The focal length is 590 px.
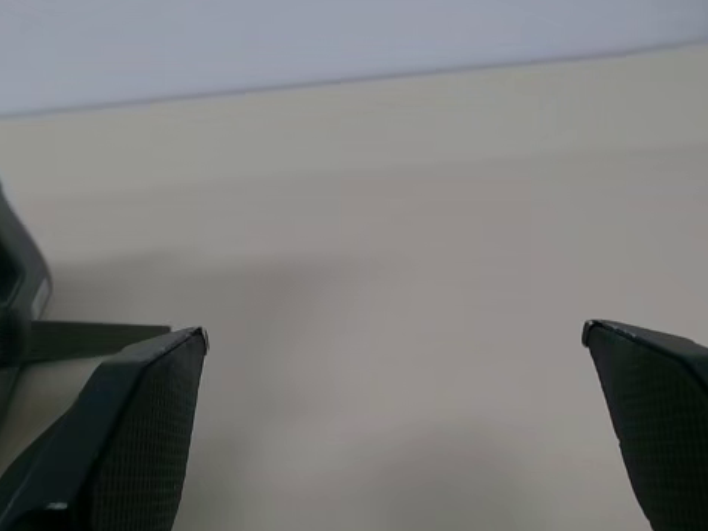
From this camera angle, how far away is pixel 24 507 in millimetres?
56

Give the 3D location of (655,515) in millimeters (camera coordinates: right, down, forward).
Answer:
(42, 35, 82)

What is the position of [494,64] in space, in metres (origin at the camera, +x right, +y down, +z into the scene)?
(0.107, -0.154, 0.460)

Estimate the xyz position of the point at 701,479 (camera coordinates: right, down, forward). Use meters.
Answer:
(0.043, 0.026, 0.072)

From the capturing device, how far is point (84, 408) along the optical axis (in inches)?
2.71

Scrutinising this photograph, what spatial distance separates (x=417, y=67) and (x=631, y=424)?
409mm

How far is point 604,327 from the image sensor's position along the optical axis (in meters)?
0.099

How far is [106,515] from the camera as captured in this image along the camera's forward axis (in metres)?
0.060

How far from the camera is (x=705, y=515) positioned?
7.1cm

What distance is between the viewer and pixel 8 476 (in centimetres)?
6.1

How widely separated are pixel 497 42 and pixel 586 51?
0.230 ft

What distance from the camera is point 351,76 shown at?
18.07 inches

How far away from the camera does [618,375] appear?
92mm

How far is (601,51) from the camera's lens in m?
0.459
